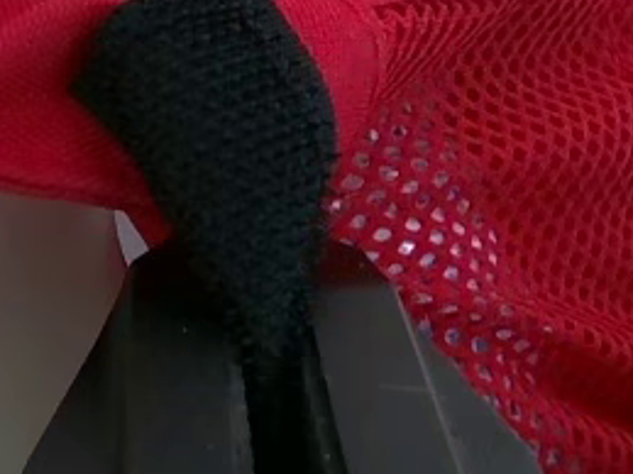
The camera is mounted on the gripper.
Please tell me the depth of the surface at (453,416) as seen from the camera. [mm]
66
Taking depth into account, what's the distance between the surface at (453,416) and the surface at (314,230)? [mm]
17
How far does the camera sit from the surface at (265,86)? [mm]
72
Looking at this photo, what's the depth of the surface at (612,216)? [mm]
139
How far is the surface at (558,411) from me, looking through this camera? [mm]
125
please estimate depth for the surface at (314,230)
[mm]
74
What is the depth value of the surface at (343,269)? [mm]
77
Checking: how far is the surface at (558,411) from the surface at (265,86)? [mm]
70
